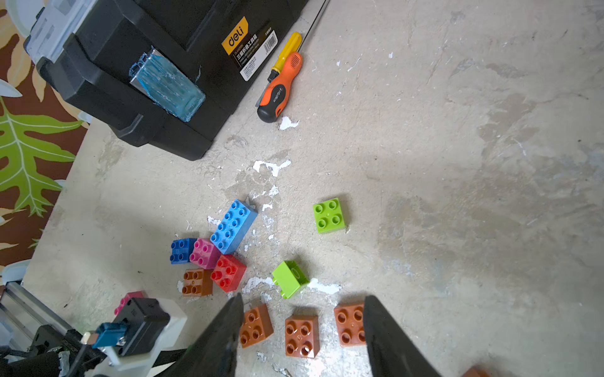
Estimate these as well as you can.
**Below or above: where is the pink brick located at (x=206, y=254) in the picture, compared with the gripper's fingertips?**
above

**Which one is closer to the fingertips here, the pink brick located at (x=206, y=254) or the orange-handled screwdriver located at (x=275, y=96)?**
the pink brick

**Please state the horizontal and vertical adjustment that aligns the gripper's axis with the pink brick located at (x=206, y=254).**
129 millimetres to the left, then 115 millimetres down

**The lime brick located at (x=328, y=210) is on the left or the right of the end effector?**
right

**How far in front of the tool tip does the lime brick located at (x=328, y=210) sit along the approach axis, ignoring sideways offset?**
roughly 145 millimetres

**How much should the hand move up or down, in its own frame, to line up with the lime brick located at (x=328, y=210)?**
42 millimetres down

